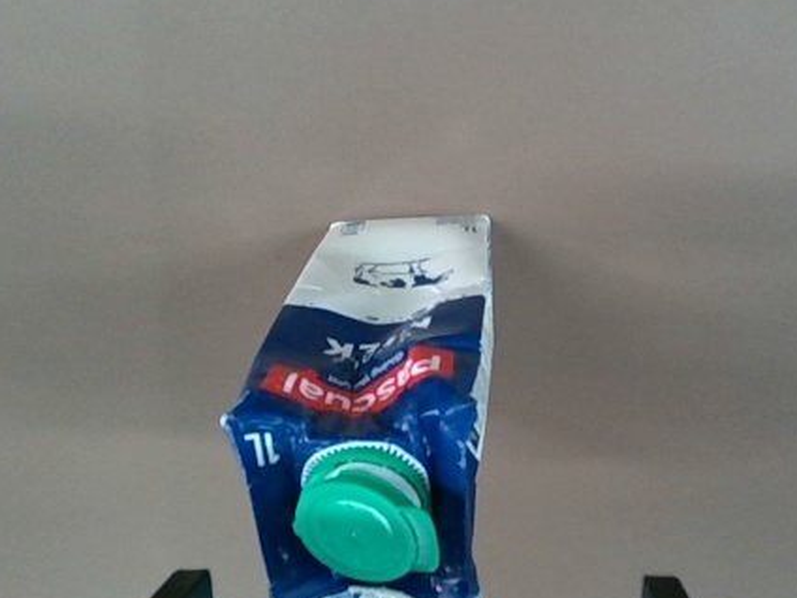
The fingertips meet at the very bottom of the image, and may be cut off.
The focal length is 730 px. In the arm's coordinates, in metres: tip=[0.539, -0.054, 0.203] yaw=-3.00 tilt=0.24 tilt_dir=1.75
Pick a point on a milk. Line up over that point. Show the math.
Milk: at (375, 476)
Going straight down, the gripper lands at: (435, 563)
Error right in the image ≈ -0.012 m
Error up in the image ≈ 0.026 m
Image right, in the arm's axes = (cos(yaw), sin(yaw)) = (cos(-3.00), sin(-3.00)) = (-0.990, -0.141)
Image up, in the arm's axes = (-sin(yaw), cos(yaw)) = (0.141, -0.990)
Move = error right · image right + error up · image up = -0.012 · (-0.990, -0.141) + 0.026 · (0.141, -0.990) = (0.016, -0.024) m
New position = tip + move = (0.539, -0.054) + (0.016, -0.024) = (0.555, -0.078) m
Length of the move = √(0.016² + (-0.024)²) = 0.029 m
Lined up before moving (within 0.02 m)? 0.029 ≥ 0.02, so no
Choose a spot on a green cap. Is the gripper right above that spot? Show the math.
Green cap: at (367, 516)
Going straight down, the gripper lands at: (435, 563)
Error right in the image ≈ -0.015 m
Error up in the image ≈ 0.017 m
Image right, in the arm's axes = (cos(yaw), sin(yaw)) = (cos(-3.00), sin(-3.00)) = (-0.990, -0.141)
Image up, in the arm's axes = (-sin(yaw), cos(yaw)) = (0.141, -0.990)
Move = error right · image right + error up · image up = -0.015 · (-0.990, -0.141) + 0.017 · (0.141, -0.990) = (0.017, -0.015) m
New position = tip + move = (0.539, -0.054) + (0.017, -0.015) = (0.556, -0.069) m
Length of the move = √(0.017² + (-0.015)²) = 0.023 m
Lined up (within 0.02 m)? 0.023 ≥ 0.02, so no
